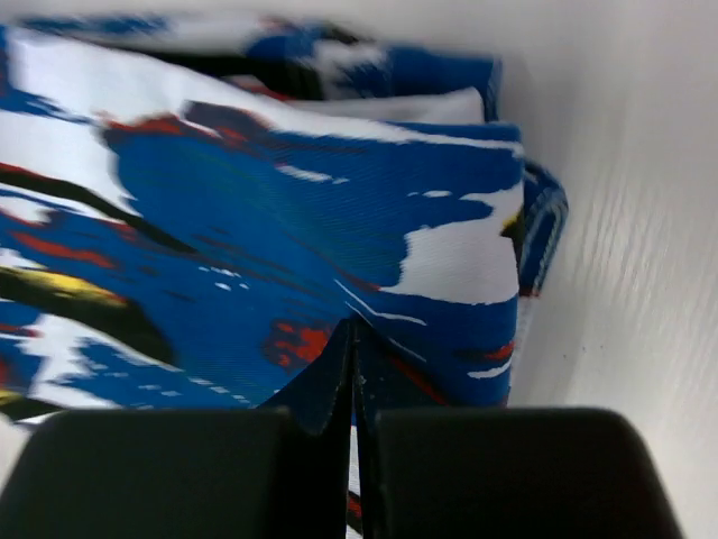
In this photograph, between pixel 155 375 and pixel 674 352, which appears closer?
pixel 674 352

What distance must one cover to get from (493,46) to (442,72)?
2.6cm

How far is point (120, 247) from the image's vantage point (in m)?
0.202

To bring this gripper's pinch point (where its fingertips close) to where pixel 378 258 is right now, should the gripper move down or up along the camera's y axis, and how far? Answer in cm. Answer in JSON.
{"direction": "up", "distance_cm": 2.4}

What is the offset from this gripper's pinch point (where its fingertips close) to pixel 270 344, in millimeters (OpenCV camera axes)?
(-32, 8, 23)

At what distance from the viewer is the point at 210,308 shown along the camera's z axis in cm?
18.5

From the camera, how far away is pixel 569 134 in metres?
0.151

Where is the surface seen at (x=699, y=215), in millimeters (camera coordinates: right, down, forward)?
(113, -18, 143)

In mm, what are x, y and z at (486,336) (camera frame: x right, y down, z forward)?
(37, 19, 124)

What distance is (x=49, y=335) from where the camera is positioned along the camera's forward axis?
23.4cm

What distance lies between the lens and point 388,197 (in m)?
0.119

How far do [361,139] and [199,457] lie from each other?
99 mm

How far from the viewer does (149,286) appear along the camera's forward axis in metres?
0.199

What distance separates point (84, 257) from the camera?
0.214m

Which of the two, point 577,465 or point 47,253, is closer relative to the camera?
point 577,465

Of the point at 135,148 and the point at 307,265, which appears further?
the point at 135,148

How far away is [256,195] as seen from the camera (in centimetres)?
15.2

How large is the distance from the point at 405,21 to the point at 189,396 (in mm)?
176

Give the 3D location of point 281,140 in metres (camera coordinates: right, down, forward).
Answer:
(-0.022, -0.038, 0.129)

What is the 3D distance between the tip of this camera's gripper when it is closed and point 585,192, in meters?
0.096

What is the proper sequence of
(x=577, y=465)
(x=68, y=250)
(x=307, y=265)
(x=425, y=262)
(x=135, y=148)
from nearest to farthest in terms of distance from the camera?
1. (x=577, y=465)
2. (x=425, y=262)
3. (x=307, y=265)
4. (x=135, y=148)
5. (x=68, y=250)

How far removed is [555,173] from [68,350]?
0.803ft

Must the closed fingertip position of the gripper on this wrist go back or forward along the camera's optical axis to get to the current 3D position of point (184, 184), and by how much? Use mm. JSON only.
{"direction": "forward", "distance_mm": 24}

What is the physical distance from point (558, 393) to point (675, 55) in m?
0.126

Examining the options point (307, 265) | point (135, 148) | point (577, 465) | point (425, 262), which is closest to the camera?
point (577, 465)

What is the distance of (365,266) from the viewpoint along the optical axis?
0.423 feet
